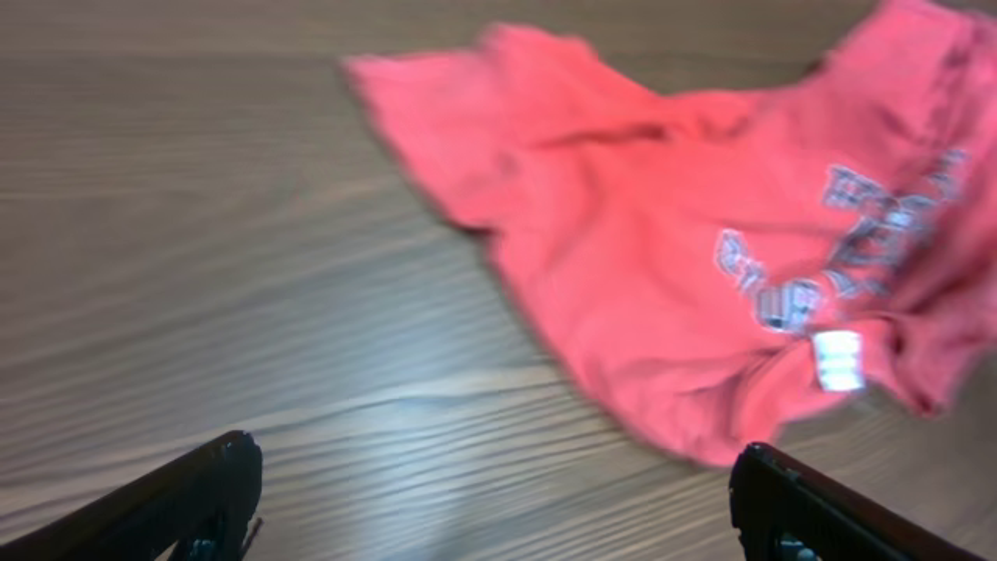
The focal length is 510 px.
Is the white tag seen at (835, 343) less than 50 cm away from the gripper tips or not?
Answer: yep
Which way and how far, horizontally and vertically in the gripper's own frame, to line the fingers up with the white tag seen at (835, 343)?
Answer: 20.5 cm right, 9.7 cm down
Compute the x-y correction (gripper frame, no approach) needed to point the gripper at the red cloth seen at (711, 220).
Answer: 14.9 cm right, 4.6 cm down
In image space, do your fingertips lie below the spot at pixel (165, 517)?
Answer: nope
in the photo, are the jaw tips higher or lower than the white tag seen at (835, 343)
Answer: lower
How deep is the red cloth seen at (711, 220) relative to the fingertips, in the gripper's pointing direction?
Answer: 26.9 cm
